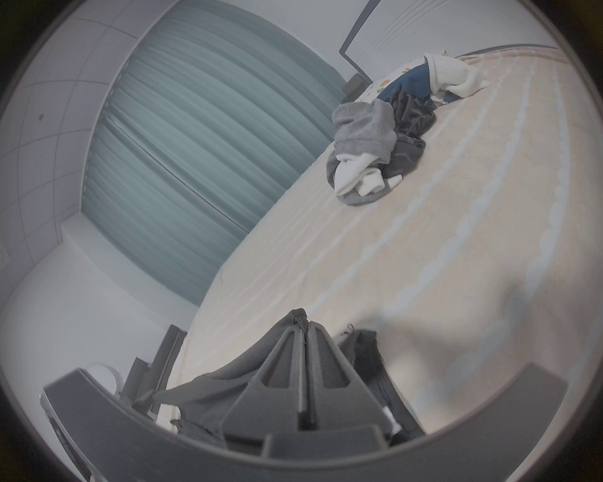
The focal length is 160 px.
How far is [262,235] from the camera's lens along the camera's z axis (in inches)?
31.04

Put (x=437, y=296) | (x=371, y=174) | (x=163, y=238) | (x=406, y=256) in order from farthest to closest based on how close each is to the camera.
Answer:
(x=163, y=238) > (x=371, y=174) > (x=406, y=256) > (x=437, y=296)

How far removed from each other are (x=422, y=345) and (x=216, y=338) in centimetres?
52.7

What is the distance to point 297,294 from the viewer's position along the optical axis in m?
0.26

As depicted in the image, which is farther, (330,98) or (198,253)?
(198,253)

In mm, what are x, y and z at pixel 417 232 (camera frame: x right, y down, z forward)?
(129, -10, 156)

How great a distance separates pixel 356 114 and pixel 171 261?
7.761 feet

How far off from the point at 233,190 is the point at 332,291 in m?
1.49

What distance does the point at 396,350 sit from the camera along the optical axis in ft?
0.34

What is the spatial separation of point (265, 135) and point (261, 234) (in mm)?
971

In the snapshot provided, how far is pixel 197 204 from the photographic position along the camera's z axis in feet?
4.75

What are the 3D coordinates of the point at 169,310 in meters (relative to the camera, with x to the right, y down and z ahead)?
(-1.854, 0.989, 1.806)

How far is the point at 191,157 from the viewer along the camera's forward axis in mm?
1233

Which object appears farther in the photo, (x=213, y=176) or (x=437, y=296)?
(x=213, y=176)

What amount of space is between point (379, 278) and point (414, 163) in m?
0.20

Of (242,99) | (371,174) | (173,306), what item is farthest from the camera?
(173,306)

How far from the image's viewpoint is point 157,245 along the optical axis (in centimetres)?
161.6

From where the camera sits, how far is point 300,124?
48.04 inches

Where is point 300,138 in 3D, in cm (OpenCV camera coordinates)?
(-0.1, -88.9, 127.4)

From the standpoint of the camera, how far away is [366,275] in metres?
0.18

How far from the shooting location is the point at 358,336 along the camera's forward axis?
130mm

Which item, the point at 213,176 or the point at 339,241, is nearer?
the point at 339,241

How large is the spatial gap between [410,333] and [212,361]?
466 millimetres
